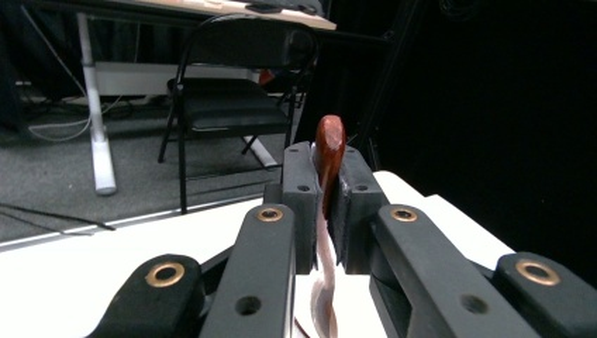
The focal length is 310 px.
1. Which is at a greater distance from the camera, the spoon @ (328, 147) or the spot at (279, 259)?
The spoon @ (328, 147)
2. Estimate the camera's range to the spot at (78, 131).
1.439 m
3. Tell me the distance between the camera and the spot at (117, 38).
1.361 m
4. What's the straight distance from the spot at (438, 72) over to the spoon @ (328, 147)?
1.185 m
